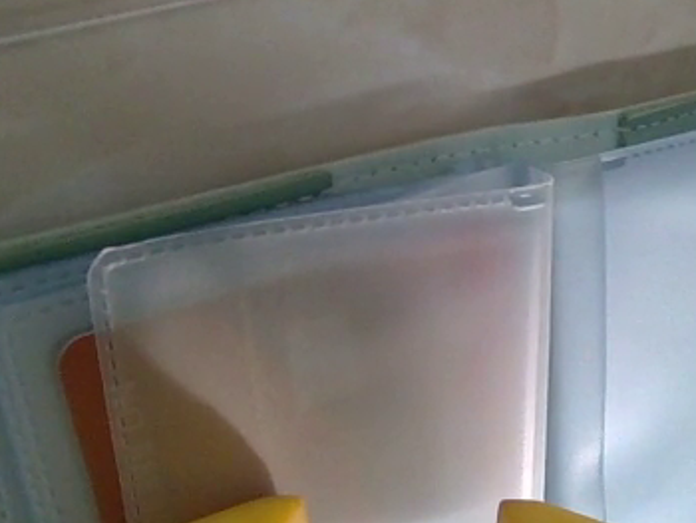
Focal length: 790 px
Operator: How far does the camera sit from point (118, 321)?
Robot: That's 8.0 centimetres.
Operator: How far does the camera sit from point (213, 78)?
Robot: That's 8.8 centimetres.
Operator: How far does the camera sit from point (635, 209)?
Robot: That's 10.6 centimetres.
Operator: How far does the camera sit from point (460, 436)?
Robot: That's 10.1 centimetres.
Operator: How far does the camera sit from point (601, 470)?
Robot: That's 11.6 centimetres.
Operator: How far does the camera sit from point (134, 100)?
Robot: That's 8.5 centimetres.
